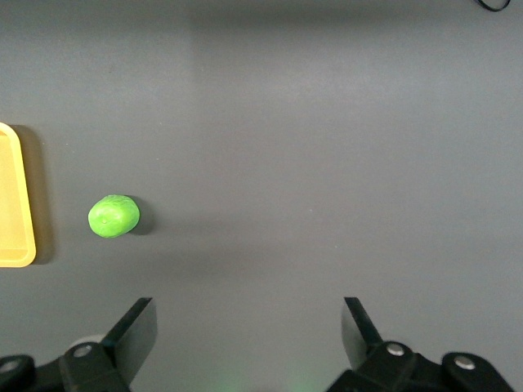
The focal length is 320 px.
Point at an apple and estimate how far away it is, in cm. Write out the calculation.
Pixel: (113, 216)
Opposite edges: (92, 230), (135, 202)
Size in the image = sqrt((135 - 92)**2 + (230 - 202)**2) = 51 px
Actual size ~ 8.3 cm
Distance = focal length * actual size / size in the image = 320 * 8.3 / 51 = 52.1 cm
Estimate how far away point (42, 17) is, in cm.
51.6
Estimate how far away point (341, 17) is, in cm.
51.1
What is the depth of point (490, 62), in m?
0.523
